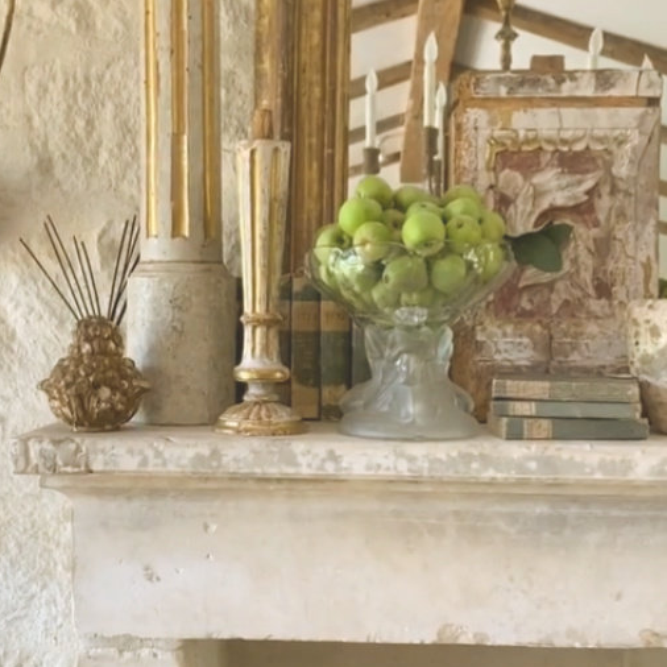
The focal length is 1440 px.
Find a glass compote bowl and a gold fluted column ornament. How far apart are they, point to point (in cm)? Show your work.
Glass compote bowl: pixel (409, 331), depth ≈ 184.3 cm
Gold fluted column ornament: pixel (261, 284), depth ≈ 188.4 cm
Difference across the image ≈ 20.0 cm
Depth difference = 188.4 − 184.3 = 4.1 cm
Straight-line distance = √(difference across the image² + depth difference²) = √(20.0² + 4.1²) = 20.4 cm
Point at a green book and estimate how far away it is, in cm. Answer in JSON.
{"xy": [567, 429], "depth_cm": 177.4}
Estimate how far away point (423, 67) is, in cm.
215.8
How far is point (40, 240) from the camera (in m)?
2.199
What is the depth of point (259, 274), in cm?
188.5
